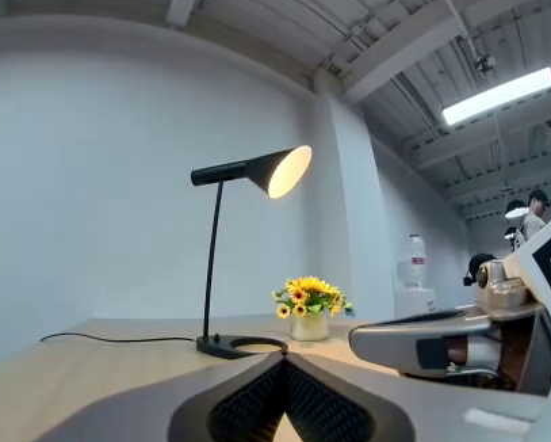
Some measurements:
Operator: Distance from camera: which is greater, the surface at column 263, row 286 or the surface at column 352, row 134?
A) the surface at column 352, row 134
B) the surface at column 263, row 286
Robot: A
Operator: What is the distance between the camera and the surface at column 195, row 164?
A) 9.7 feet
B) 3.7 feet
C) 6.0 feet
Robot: B
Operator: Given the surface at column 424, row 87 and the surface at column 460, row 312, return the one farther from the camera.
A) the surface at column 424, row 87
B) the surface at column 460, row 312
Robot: A
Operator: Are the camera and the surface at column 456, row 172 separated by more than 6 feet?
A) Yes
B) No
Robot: A
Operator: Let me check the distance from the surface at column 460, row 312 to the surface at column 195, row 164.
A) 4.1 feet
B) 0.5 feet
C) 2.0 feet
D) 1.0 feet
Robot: A
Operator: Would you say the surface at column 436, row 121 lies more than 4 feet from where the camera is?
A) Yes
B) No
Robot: A
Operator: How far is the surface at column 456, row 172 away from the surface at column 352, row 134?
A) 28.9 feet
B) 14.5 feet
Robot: B
